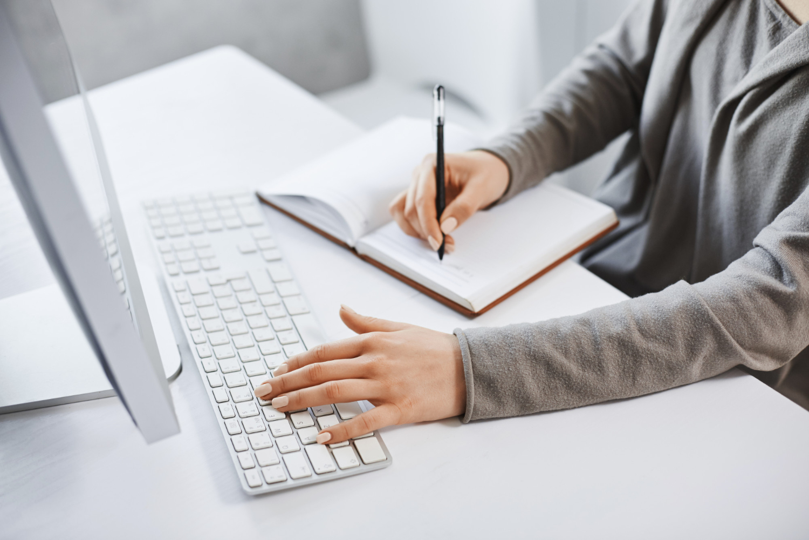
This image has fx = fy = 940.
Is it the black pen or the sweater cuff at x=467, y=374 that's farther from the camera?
the black pen
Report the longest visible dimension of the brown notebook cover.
approximately 302 mm
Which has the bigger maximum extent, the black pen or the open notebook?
the open notebook
